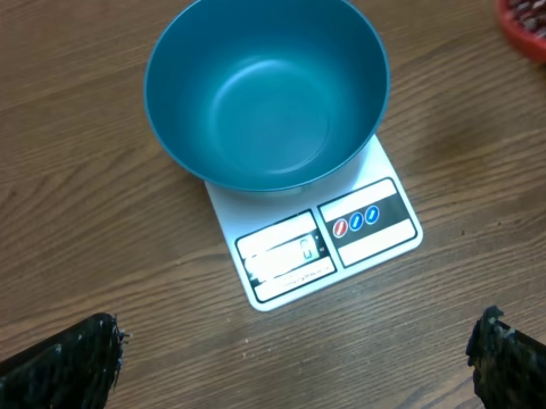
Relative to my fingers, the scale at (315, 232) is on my right.
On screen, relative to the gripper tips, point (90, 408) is lower.
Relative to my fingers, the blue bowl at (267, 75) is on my left.
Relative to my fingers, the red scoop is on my right.
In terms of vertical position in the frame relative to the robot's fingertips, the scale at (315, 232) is further up.
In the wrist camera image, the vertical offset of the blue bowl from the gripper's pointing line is 0.033 meters up.
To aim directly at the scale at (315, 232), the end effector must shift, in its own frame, down.
